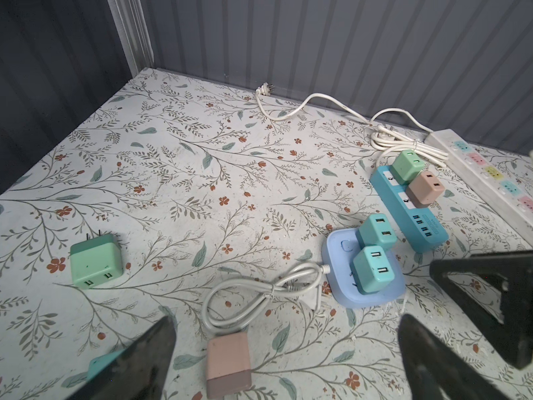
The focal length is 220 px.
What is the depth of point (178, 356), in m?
0.235
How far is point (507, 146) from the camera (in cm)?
65.0
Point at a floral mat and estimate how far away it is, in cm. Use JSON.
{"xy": [208, 145], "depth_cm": 42.8}
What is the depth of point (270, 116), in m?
0.515
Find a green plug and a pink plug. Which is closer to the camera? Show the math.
Green plug: at (94, 260), depth ~ 25.1 cm
Pink plug: at (229, 360), depth ~ 21.9 cm
Comparison: 21.9 < 25.1
Closer: pink plug
